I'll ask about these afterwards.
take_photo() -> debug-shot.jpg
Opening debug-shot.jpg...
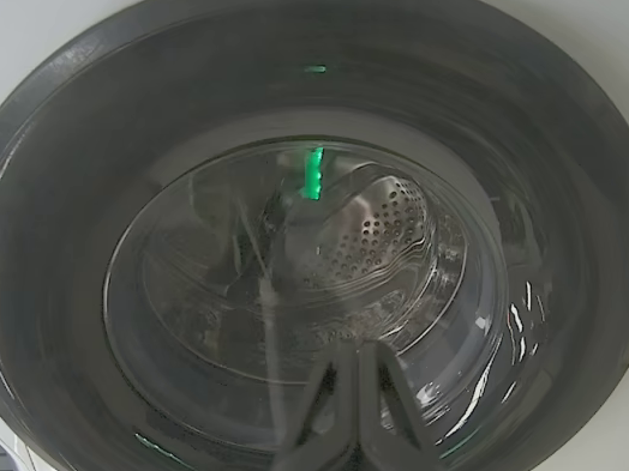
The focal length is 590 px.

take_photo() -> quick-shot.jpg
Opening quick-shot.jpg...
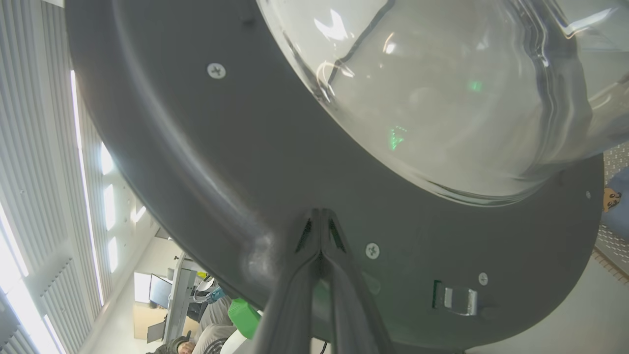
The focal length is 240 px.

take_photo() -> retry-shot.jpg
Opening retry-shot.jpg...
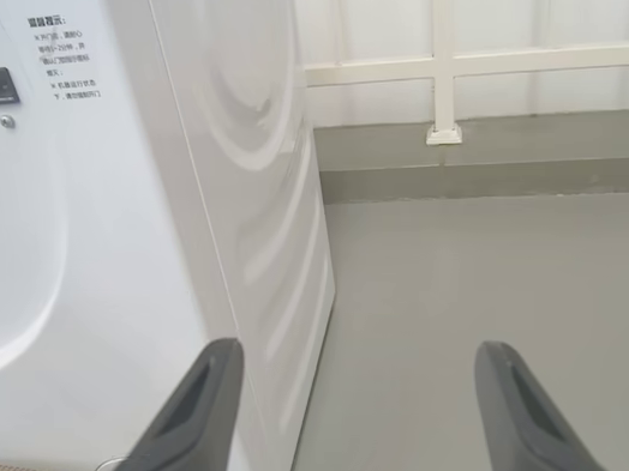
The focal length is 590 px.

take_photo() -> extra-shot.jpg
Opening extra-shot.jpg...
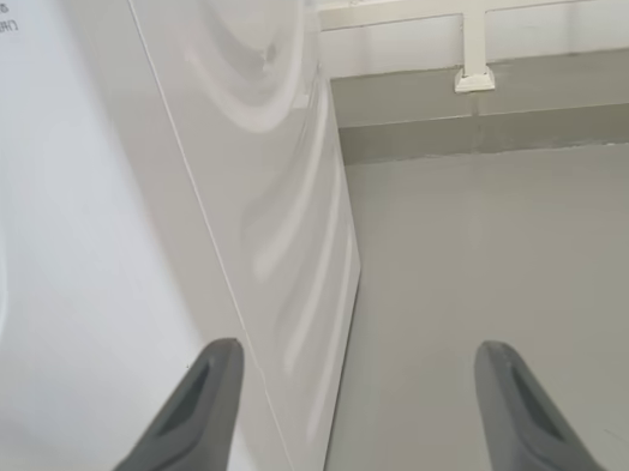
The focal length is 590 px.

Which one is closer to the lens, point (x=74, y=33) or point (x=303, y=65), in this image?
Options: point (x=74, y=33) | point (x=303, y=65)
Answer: point (x=74, y=33)
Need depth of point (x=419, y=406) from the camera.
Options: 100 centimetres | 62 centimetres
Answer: 62 centimetres
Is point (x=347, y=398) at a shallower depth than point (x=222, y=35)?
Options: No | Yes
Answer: No
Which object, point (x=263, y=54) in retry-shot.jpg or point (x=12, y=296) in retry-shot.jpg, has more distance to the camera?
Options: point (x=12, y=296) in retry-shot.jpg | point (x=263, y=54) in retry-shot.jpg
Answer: point (x=263, y=54) in retry-shot.jpg
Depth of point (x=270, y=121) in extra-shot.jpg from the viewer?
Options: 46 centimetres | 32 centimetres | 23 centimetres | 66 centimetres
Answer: 46 centimetres
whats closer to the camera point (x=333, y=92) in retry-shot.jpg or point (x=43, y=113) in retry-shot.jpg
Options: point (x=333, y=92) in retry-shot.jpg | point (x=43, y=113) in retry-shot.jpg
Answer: point (x=43, y=113) in retry-shot.jpg
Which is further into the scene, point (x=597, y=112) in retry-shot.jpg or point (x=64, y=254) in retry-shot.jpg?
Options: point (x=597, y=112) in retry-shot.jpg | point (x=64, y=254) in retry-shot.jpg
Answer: point (x=597, y=112) in retry-shot.jpg
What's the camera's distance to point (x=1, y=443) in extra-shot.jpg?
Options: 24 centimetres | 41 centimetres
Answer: 41 centimetres
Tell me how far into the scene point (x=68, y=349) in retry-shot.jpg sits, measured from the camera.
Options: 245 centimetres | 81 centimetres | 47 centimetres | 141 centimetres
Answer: 47 centimetres
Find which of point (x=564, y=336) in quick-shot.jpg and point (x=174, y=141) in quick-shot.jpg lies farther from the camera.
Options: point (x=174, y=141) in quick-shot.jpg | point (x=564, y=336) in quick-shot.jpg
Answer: point (x=564, y=336) in quick-shot.jpg
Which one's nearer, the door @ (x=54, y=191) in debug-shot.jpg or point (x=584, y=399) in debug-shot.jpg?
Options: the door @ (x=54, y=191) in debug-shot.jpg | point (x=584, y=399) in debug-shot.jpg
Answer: the door @ (x=54, y=191) in debug-shot.jpg
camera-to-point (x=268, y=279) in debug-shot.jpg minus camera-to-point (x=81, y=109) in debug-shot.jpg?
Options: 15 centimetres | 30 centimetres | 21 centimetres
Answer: 15 centimetres
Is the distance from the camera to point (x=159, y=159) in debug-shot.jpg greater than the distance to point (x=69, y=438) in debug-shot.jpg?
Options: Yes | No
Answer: No
